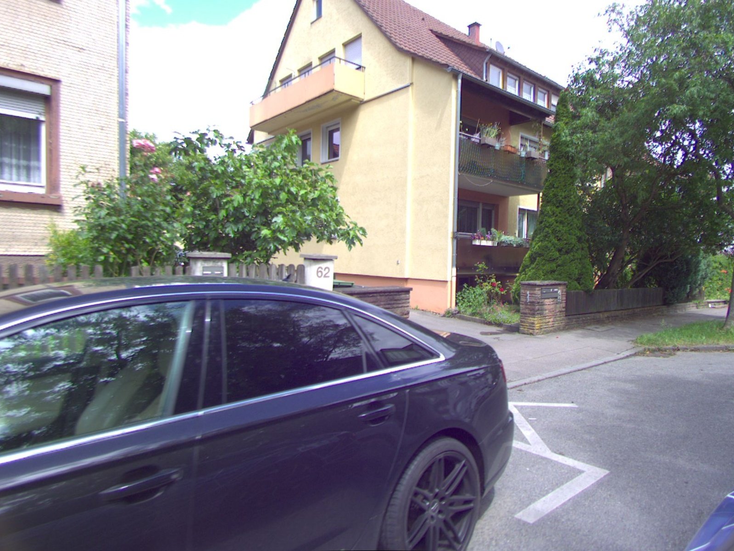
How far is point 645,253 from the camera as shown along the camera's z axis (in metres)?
16.3

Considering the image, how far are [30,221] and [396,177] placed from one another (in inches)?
379

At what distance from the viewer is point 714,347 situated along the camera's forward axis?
9.06 meters

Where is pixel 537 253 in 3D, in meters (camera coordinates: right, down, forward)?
(4.71, -0.60, 12.44)

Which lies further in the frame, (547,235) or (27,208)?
(547,235)

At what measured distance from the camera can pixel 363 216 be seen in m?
15.4

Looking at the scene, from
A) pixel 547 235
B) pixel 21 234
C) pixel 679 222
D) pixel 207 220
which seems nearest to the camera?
pixel 21 234

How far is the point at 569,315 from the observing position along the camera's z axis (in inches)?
440

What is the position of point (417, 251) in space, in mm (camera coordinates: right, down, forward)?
(1527, -702, 13657)

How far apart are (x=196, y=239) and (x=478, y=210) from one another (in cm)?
965

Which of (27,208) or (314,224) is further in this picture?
(314,224)

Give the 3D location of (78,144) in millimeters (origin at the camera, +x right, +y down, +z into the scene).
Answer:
(-4445, -1949, 7103)

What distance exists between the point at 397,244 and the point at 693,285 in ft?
36.3

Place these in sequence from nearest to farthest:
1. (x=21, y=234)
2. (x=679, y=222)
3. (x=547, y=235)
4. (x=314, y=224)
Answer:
(x=21, y=234) → (x=314, y=224) → (x=547, y=235) → (x=679, y=222)

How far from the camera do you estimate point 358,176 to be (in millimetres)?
15645

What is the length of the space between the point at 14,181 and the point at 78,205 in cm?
202

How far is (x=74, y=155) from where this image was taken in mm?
7070

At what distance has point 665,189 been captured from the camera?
46.9ft

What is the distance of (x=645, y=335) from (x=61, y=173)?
11280mm

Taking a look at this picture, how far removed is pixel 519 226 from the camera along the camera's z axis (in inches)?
695

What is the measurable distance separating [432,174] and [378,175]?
2.27m

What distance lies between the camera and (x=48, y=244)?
6.93m

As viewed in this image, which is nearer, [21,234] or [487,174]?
[21,234]
